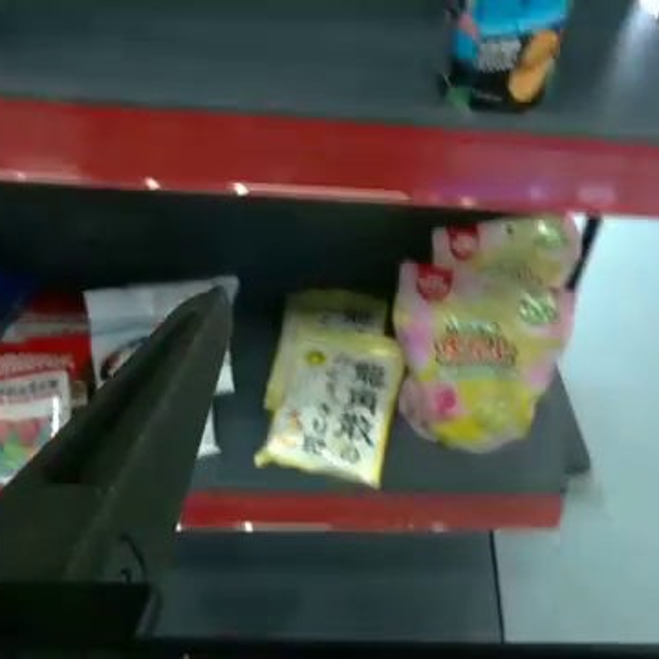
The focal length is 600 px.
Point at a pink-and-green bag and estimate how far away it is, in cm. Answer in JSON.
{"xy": [478, 341], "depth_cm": 59.1}
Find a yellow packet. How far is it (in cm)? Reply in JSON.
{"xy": [332, 412], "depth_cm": 65.6}
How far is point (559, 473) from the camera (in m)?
0.66
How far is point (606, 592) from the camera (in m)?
1.09
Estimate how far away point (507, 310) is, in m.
0.57
